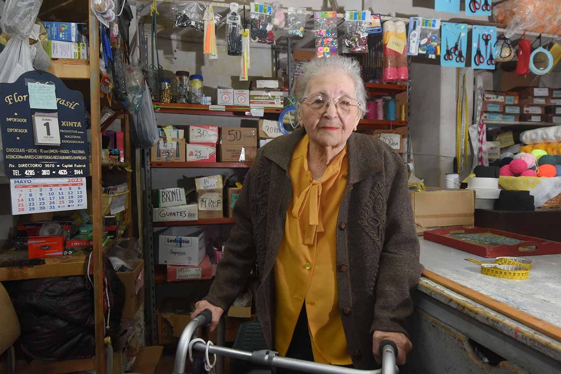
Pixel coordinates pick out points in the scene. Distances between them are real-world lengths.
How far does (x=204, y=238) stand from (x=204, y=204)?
1.47 feet

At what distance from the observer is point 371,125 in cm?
334

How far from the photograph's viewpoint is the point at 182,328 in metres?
2.85

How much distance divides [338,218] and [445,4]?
2.27 meters

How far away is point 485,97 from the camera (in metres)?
3.69

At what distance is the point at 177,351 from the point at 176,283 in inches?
99.6

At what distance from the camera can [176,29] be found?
314 centimetres

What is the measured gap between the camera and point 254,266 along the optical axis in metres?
1.94

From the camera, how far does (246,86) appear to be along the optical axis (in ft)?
11.6

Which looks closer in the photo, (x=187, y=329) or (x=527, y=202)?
(x=187, y=329)

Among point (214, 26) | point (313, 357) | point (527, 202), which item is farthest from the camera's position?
point (214, 26)

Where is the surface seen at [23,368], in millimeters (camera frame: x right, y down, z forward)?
(-1222, 862, 1706)

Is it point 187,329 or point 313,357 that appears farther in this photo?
point 313,357

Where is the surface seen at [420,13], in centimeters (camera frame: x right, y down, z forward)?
(135, -167, 346)

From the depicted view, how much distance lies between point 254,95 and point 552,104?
128 inches

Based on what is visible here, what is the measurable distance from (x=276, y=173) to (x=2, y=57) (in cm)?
129

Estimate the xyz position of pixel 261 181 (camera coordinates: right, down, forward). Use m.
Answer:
(-0.07, -0.02, 1.39)

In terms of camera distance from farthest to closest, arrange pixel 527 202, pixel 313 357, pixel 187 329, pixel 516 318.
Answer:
pixel 527 202
pixel 313 357
pixel 187 329
pixel 516 318

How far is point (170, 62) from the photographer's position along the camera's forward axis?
332cm

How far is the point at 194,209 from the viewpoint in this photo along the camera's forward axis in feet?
9.50

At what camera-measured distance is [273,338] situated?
4.41 feet

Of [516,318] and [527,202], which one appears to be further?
[527,202]

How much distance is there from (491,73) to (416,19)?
186cm
